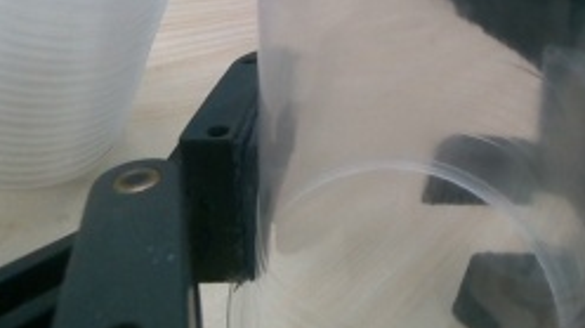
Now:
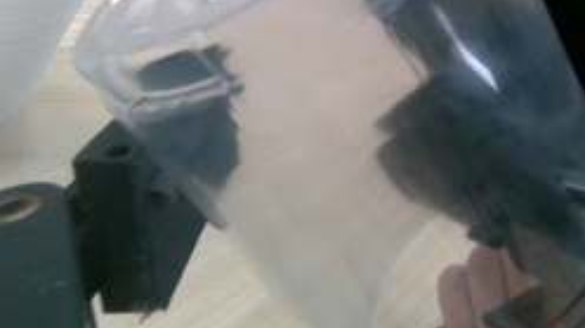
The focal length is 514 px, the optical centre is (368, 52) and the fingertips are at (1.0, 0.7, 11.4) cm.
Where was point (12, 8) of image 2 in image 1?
[100, 34]
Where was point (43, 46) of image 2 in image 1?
[133, 66]
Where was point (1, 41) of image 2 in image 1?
[94, 68]
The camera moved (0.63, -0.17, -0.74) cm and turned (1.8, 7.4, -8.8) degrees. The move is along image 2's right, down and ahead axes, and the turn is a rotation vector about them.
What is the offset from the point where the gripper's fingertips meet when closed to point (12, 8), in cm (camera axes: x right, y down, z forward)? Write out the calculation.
Match in image 1: (100, 34)
Lens distortion: small
With the camera's turn undone = (100, 34) rotated by (-1.8, -7.4, 8.8) degrees = (15, 0)
Parallax in y = 0 - 8 = -8 px, too small to triangulate
Depth ~ 15.8 cm
Right of the camera ~ -11.1 cm
Down from the camera ~ -1.4 cm
Offset = (right, down, depth) - fingertips = (-11.1, -1.4, 15.8) - (1.0, 0.7, 11.4) = (-12.1, -2.1, 4.4) cm
Between the fingers? no
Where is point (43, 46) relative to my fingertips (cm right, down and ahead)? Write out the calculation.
Match in image 1: (133, 66)
Lens distortion: small
With the camera's turn undone = (133, 66) rotated by (-1.8, -7.4, 8.8) degrees = (47, 40)
Parallax in y = 40 - 46 = -6 px, too small to triangulate
Depth ~ 18.0 cm
Right of the camera = (x - centre x) * depth / focal length = (43 - 368) * 18.0 / 514 = -11.4 cm
Down from the camera = (y - centre y) * depth / focal length = (46 - 52) * 18.0 / 514 = -0.2 cm
Offset = (right, down, depth) - fingertips = (-11.4, -0.2, 18.0) - (1.0, 0.7, 11.4) = (-12.4, -0.9, 6.6) cm
Between the fingers? no
